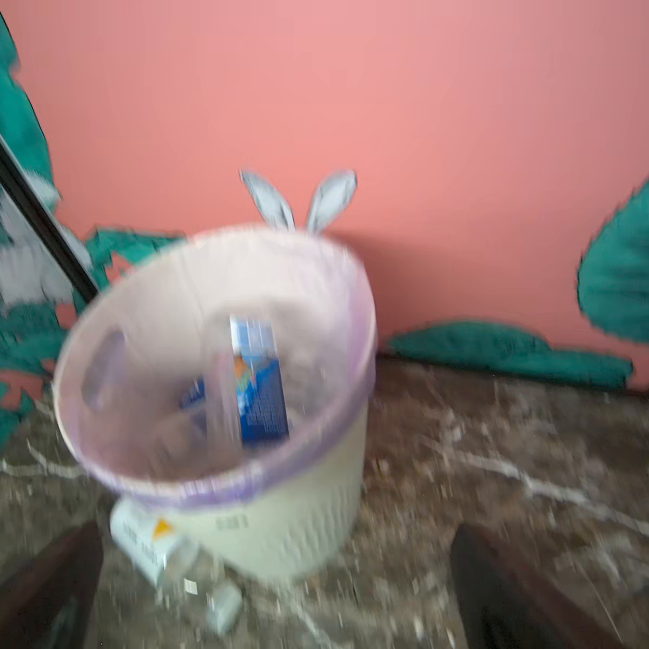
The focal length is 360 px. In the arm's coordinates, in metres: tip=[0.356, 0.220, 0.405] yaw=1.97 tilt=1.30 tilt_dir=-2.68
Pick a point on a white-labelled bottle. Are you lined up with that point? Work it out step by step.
White-labelled bottle: pixel (178, 566)
Spot straight below the gripper: below the image
Error right in the image ≈ -0.174 m
Error up in the image ≈ 0.100 m
Image right, in the arm's axes = (cos(yaw), sin(yaw)) = (cos(1.97), sin(1.97)) = (-0.389, 0.921)
Image up, in the arm's axes = (-sin(yaw), cos(yaw)) = (-0.921, -0.389)
Move = error right × image right + error up × image up = -0.174 × (-0.389, 0.921) + 0.100 × (-0.921, -0.389) = (-0.024, -0.199) m
Goal = tip + move = (0.356, 0.220) + (-0.024, -0.199) = (0.332, 0.021) m
Length of the move = √((-0.024)² + (-0.199)²) = 0.200 m
Lined up (within 0.02 m)? 0.200 ≥ 0.02, so no
